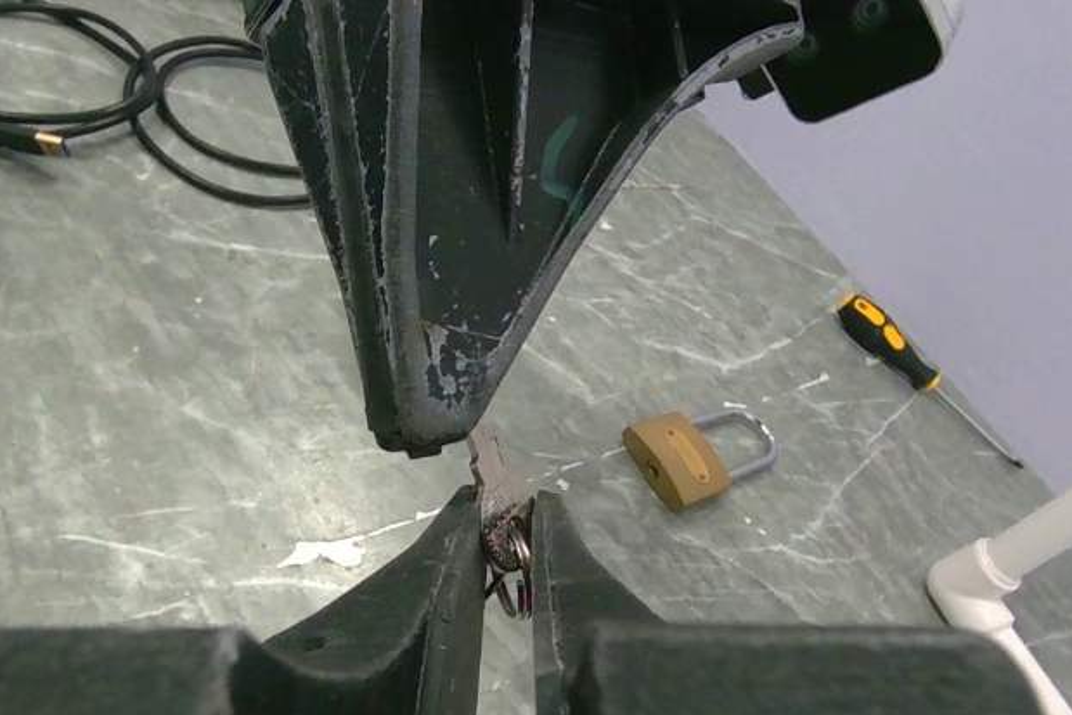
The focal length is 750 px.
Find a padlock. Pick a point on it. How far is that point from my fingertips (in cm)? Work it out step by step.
Where the fingertips would meet: pixel (509, 506), depth: about 14.9 cm
Padlock: pixel (669, 449), depth: about 43.1 cm
Forward = object depth - fingertip depth = 43.1 - 14.9 = 28.2 cm
Right of the fingertips: about 8.1 cm
Down from the fingertips: about 0.3 cm
Straight-line distance = sqrt(forward^2 + right^2 + down^2) = sqrt(28.2^2 + 8.1^2 + 0.3^2) = 29.3 cm
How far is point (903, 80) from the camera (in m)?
0.185
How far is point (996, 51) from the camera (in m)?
0.604
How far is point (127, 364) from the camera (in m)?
0.337
